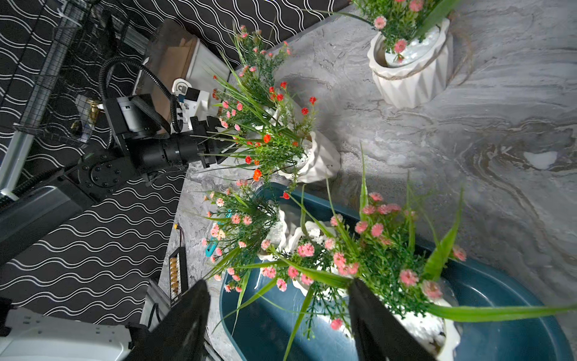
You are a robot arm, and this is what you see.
1. How far across, left or right, is the potted gypsophila at x=279, y=143 from the jaws? Use a full sentence.
The horizontal offset in the image from the tool tip to the potted gypsophila at x=279, y=143 is 3mm to the left.
2. does the gripper need to shift left to line up with the pink-flowered gypsophila pot at x=407, y=92
Yes or no?
no
3. How much reach is still needed along the approach axis to get level with the potted gypsophila at x=279, y=143? Use a full sentence.
To be level with the potted gypsophila at x=279, y=143, the gripper must still advance 176mm.
4. How deep is the pink-flowered gypsophila pot at x=407, y=92 relative to the fingertips, in the gripper's pointing direction? Use a full sentence.
The axial distance from the jaws to the pink-flowered gypsophila pot at x=407, y=92 is 221mm.
